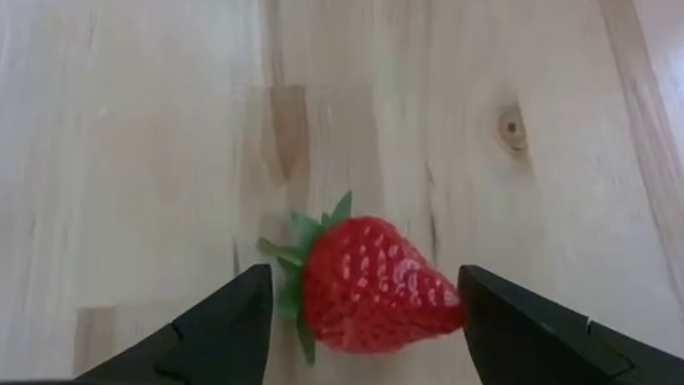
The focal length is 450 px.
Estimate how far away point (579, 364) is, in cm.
6.4
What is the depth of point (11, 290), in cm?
12.4
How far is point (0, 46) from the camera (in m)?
0.145
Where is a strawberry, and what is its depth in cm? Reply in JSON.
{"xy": [369, 299], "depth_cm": 10.5}
